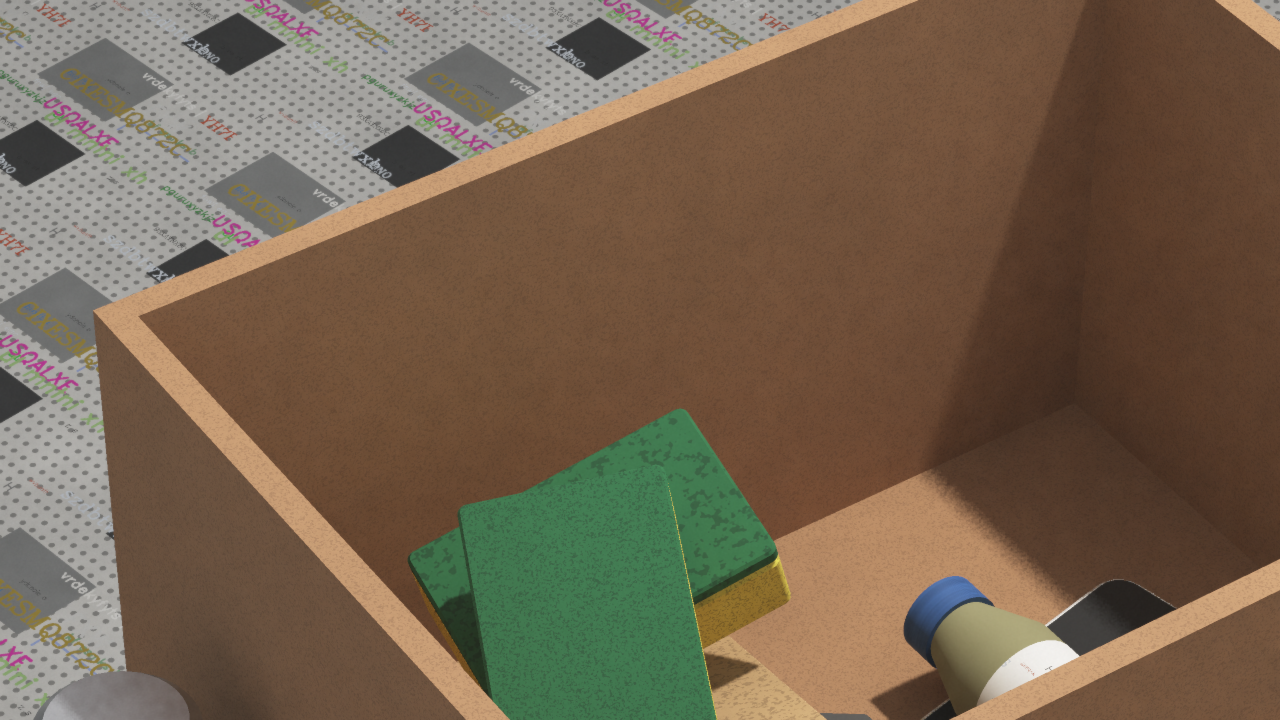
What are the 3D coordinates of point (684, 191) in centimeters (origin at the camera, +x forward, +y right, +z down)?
(158.5, 1.5, -5.6)

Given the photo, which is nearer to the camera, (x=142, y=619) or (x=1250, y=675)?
(x=1250, y=675)

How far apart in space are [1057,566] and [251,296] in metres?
0.355

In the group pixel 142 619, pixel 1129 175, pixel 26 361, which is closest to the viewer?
pixel 142 619

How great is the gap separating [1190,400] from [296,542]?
1.401ft

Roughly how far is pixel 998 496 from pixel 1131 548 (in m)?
0.054

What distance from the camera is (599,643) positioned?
1.446 metres

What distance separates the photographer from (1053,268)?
1.722 m

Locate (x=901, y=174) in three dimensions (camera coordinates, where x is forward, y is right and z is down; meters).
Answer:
(1.644, 0.090, -0.064)

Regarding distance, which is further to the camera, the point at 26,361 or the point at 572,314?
the point at 26,361

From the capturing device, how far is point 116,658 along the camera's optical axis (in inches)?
103.48

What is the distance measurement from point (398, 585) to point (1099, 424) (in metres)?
0.298

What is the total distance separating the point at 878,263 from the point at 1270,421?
147 mm

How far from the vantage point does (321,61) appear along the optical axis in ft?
9.992

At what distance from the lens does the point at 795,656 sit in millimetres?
1671

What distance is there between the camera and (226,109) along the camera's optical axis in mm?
3007

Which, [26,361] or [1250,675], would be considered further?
[26,361]

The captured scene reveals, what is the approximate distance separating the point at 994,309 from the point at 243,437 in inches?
14.92

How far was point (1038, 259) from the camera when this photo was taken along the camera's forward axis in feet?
5.625

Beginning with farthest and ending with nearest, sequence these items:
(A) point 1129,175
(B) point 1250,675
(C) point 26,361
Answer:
(C) point 26,361
(A) point 1129,175
(B) point 1250,675

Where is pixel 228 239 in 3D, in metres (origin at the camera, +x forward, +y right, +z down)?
(2.908, -0.250, -0.073)

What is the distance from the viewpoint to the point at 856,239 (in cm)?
165.0

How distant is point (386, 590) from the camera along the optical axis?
1.379 metres
